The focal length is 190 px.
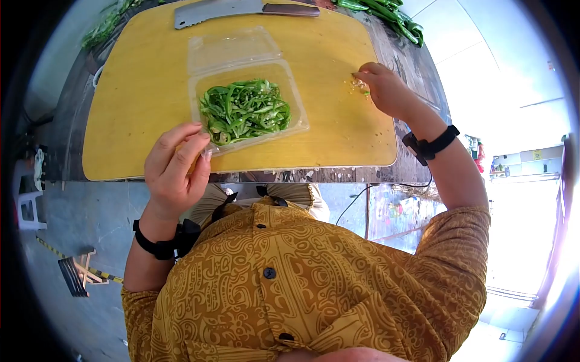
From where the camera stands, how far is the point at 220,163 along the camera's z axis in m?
0.231

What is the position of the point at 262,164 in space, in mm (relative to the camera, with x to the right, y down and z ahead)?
(-43, -22, 248)

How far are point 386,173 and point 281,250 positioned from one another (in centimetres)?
25.4

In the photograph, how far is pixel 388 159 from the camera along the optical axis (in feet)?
1.053

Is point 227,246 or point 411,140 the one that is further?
point 411,140

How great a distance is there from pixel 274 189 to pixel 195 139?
0.371m

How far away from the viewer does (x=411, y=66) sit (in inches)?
15.78

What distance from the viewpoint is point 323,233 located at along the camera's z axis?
20.7 centimetres

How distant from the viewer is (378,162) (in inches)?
12.24

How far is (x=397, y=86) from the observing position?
233mm

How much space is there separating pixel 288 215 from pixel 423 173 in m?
0.342

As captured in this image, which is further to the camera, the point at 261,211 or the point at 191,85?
the point at 261,211

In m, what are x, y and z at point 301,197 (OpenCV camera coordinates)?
(0.022, 0.046, 0.507)

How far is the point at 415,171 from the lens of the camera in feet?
1.190

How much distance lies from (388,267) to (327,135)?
208 mm

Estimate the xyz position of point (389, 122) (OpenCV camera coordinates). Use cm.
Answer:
(19.4, -11.9, 32.6)

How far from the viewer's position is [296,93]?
0.219m

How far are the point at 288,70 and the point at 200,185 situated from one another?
182 millimetres

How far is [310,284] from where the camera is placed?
16.6 cm

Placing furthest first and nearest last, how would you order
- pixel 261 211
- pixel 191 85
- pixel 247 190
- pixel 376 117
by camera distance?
pixel 247 190, pixel 376 117, pixel 261 211, pixel 191 85

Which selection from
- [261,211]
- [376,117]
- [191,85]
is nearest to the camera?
[191,85]

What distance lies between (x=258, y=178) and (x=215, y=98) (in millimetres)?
128

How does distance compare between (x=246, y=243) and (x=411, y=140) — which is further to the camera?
(x=411, y=140)
